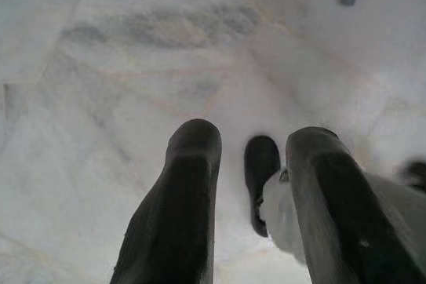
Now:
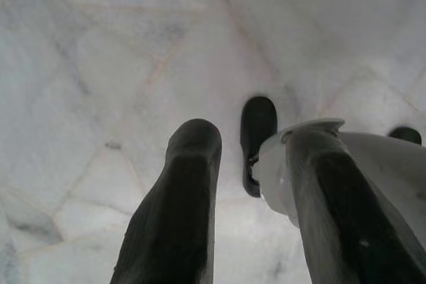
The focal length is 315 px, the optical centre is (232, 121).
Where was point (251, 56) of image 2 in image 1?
[284, 102]
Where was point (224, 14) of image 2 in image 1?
[253, 65]
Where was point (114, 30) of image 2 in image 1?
[148, 95]
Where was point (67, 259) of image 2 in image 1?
out of view
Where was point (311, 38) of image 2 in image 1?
[339, 77]
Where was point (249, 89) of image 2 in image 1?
[287, 133]
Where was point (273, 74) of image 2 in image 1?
[307, 116]
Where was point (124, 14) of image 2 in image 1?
[156, 78]
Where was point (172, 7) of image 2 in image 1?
[202, 65]
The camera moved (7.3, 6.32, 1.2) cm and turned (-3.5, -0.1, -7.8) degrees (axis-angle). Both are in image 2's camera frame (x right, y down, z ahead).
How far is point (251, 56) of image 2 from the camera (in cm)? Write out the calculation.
Same point in image 1: (284, 102)
Lens distortion: small
Without the rotation = (284, 102) rotated by (3.5, 0.1, 7.8) degrees = (288, 90)
Shift in x = 288 − 251 = 37 px
Pixels from centre = 288 − 232 = 56 px
Depth = (focal length × move right − pixels from centre × move ahead) / shift = (315 × 7.3 − 56 × 1.2) / 37 = (2299.5 − 67.2) / 37 = 2232.3 / 37 = 60.3 cm
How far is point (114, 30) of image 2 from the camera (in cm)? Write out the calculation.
Same point in image 1: (148, 95)
Lens distortion: small
Without the rotation = (148, 95) rotated by (3.5, 0.1, 7.8) degrees = (154, 64)
Shift in x = 154 − 114 = 40 px
Pixels from centre = 154 − 232 = -78 px
Depth = (focal length × move right − pixels from centre × move ahead) / shift = (315 × 7.3 − (-78) × 1.2) / 40 = (2299.5 − (-93.6)) / 40 = 2393.1 / 40 = 59.8 cm
